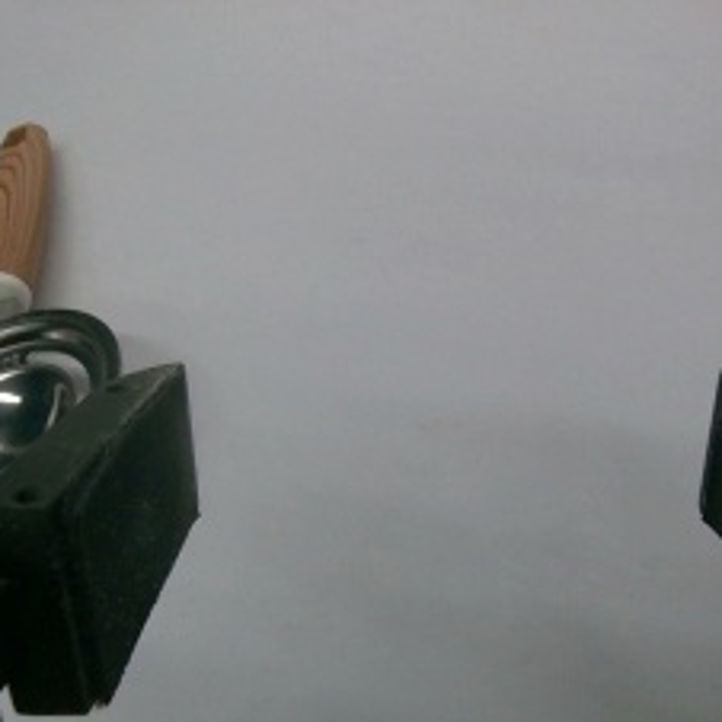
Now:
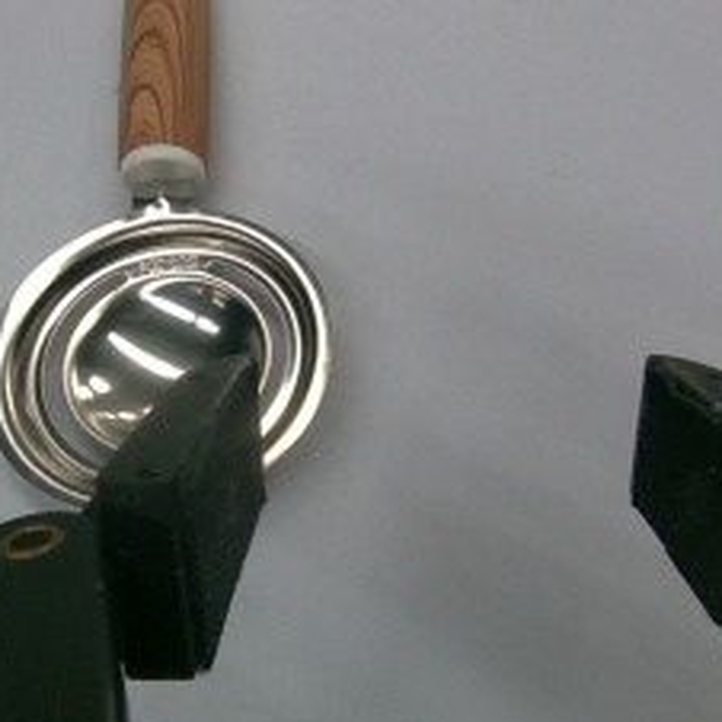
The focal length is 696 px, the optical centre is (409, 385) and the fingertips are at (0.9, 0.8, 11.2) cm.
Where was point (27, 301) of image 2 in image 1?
out of view
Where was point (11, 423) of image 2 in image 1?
out of view
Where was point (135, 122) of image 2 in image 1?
out of view
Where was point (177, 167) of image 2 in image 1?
[3, 289]
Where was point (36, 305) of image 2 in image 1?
out of view
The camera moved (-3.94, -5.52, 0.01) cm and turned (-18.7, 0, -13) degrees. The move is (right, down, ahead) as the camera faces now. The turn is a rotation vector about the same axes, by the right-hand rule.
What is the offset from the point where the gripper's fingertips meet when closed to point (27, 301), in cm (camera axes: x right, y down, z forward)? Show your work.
Same point in image 1: out of view, so can't triangulate
Depth ≈ 15.9 cm
Right of the camera = (x - centre x) · depth / focal length = (27 - 409) · 15.9 / 696 = -8.7 cm
Down from the camera = (y - centre y) · depth / focal length = (301 - 385) · 15.9 / 696 = -1.9 cm
From the fingertips = (right, down, depth) - fingertips = (-8.7, -1.9, 15.9) - (0.9, 0.8, 11.2) = (-9.6, -2.7, 4.7) cm
Is that point where the fingertips would close? no
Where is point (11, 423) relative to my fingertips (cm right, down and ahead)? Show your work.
Same point in image 1: out of view, so can't triangulate
Depth ≈ 14.8 cm
Right of the camera = (x - centre x) · depth / focal length = (11 - 409) · 14.8 / 696 = -8.5 cm
Down from the camera = (y - centre y) · depth / focal length = (423 - 385) · 14.8 / 696 = 0.8 cm
From the fingertips = (right, down, depth) - fingertips = (-8.5, 0.8, 14.8) - (0.9, 0.8, 11.2) = (-9.4, 0.0, 3.6) cm
Is that point where the fingertips would close? no
